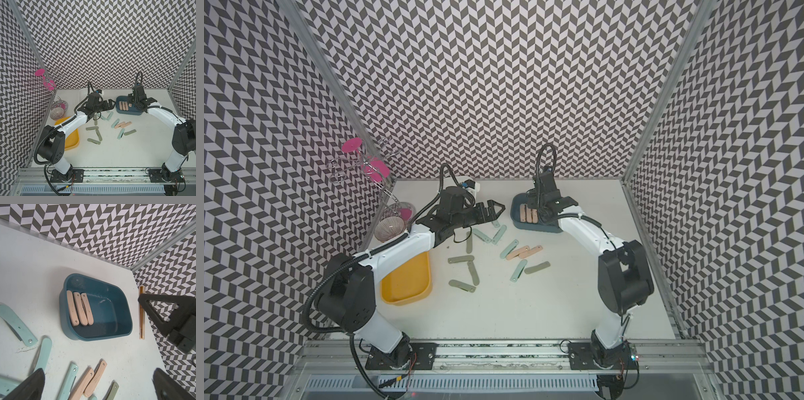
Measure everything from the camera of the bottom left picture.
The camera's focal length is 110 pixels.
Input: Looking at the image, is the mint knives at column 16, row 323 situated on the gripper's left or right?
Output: left
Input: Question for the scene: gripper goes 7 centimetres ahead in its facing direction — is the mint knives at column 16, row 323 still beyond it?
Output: yep
